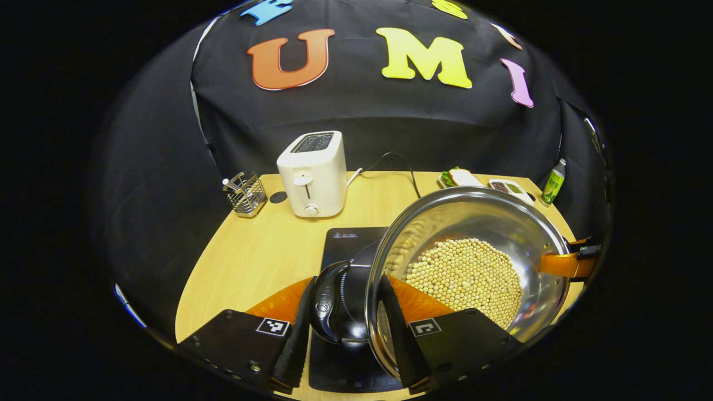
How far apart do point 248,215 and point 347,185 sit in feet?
0.924

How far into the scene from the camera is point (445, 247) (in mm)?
206

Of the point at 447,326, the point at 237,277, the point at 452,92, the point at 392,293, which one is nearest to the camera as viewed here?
the point at 447,326

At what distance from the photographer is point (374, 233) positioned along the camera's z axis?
0.295 meters

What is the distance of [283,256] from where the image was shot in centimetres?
30.3

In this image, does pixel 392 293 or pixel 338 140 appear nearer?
pixel 392 293

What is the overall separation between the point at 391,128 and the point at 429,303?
0.566m

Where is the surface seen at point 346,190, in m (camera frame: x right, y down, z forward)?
(-0.026, -0.041, 0.483)

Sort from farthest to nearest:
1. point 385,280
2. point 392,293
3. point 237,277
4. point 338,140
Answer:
point 338,140 → point 237,277 → point 385,280 → point 392,293

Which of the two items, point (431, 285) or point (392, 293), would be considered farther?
point (431, 285)

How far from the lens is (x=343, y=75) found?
1.340ft

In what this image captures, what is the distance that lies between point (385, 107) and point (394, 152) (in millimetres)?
178

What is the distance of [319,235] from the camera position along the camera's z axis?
13.76 inches

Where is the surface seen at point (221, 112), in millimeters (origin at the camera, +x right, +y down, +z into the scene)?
(-480, -374, 417)

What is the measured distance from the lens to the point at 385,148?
574 mm

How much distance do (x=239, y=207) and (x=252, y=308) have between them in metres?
0.360

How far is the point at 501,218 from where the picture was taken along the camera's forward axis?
0.188m

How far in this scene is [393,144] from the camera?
22.19 inches

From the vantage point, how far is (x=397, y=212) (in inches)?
15.88

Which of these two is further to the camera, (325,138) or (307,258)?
(325,138)

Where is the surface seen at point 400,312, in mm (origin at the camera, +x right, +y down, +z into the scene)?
(26, 72, 83)

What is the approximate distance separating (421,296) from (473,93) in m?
0.710

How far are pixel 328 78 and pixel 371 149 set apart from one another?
31.3 cm
